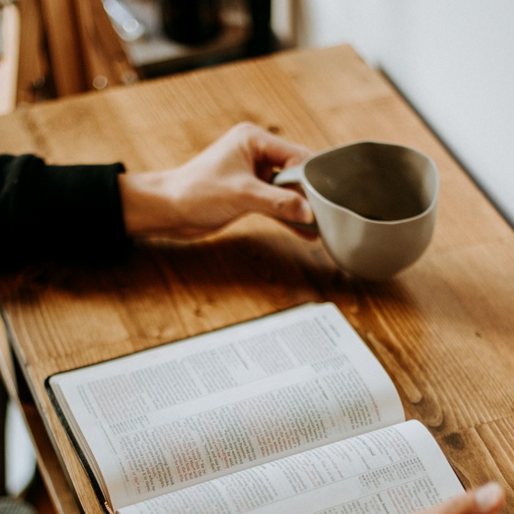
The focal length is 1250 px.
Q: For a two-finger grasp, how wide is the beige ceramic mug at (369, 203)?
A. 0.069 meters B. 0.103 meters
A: B
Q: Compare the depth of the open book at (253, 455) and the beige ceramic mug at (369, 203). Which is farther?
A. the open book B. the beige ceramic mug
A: B
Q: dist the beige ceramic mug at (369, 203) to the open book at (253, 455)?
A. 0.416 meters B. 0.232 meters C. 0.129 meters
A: B
